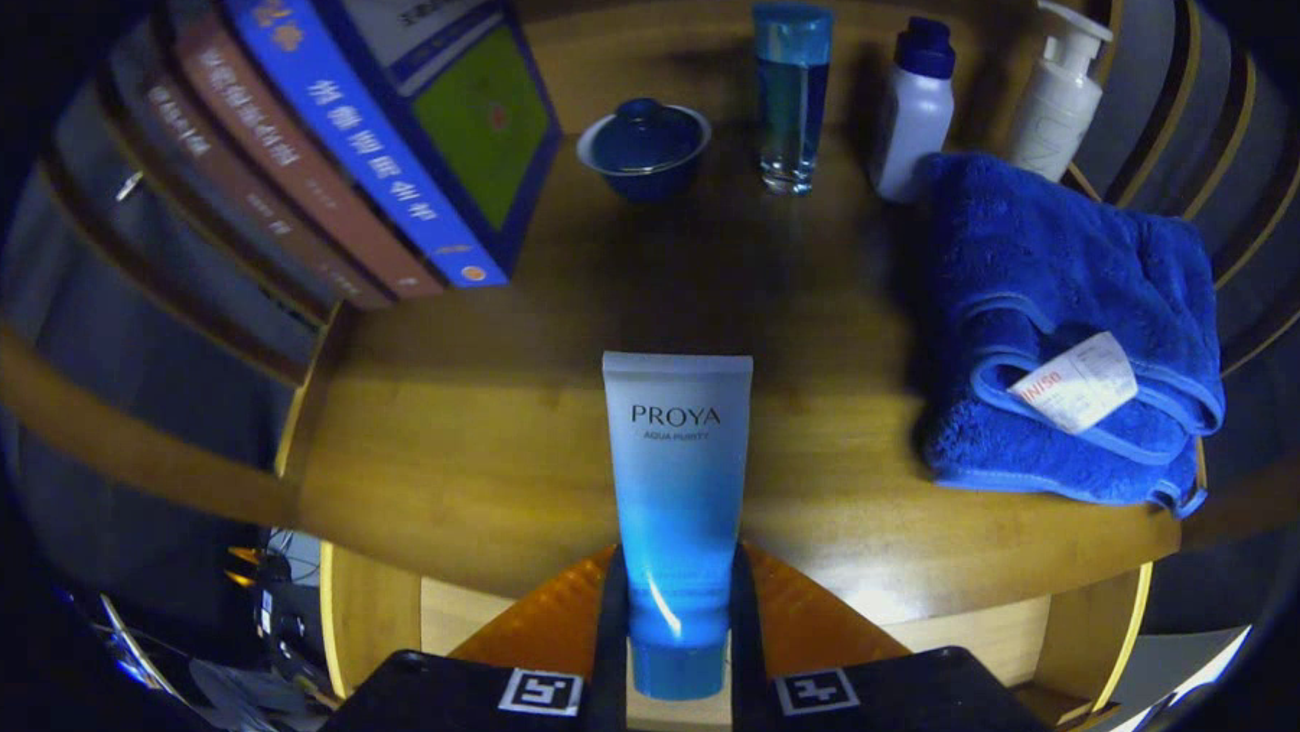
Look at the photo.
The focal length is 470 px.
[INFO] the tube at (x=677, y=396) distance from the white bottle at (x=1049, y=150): 0.272 m
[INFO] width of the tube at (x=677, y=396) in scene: 0.031 m
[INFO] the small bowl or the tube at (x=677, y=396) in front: The tube
